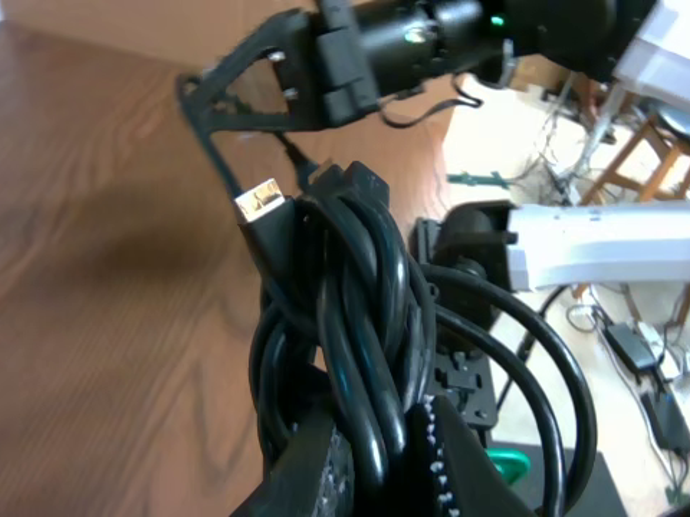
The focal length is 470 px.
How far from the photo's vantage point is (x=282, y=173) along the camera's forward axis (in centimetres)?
68.9

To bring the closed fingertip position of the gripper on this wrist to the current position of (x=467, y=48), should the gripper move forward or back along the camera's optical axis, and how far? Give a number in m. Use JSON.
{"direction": "forward", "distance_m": 0.192}

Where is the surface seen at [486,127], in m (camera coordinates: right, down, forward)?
(1.029, -0.955, 3.302)

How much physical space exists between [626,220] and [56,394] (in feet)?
1.546

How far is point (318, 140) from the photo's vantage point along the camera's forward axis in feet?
2.577

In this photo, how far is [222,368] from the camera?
0.437 m

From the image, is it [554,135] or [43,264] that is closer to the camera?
[43,264]

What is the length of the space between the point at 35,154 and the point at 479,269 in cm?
57.2

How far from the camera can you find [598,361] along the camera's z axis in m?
1.755

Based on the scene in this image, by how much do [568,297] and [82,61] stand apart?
194.0cm

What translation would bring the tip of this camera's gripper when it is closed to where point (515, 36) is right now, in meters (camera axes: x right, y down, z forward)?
(0.096, -0.170, 0.181)

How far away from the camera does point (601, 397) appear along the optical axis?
162.2cm

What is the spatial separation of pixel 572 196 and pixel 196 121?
271.1 cm

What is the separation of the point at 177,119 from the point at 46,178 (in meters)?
0.218

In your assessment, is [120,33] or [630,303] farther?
[630,303]

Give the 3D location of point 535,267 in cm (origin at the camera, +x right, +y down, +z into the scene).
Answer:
(15.3, 0.8, 36.2)

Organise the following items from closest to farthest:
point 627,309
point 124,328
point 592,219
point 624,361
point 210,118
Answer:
1. point 210,118
2. point 592,219
3. point 124,328
4. point 624,361
5. point 627,309

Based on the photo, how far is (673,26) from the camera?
0.246 metres

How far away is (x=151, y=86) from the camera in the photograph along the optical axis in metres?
0.809

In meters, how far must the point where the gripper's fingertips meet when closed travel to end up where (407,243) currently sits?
0.536

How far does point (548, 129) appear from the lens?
3.173 m

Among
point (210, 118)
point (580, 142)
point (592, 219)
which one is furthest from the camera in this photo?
point (580, 142)

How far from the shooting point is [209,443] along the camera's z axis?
38.5 centimetres

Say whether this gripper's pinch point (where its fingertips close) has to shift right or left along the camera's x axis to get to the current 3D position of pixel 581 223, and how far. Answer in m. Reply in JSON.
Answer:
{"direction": "right", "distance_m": 0.177}

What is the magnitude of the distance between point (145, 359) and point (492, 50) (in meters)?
0.378

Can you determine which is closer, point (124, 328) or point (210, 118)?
point (210, 118)

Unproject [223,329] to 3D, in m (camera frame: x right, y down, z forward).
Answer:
(-0.117, 0.070, 0.469)
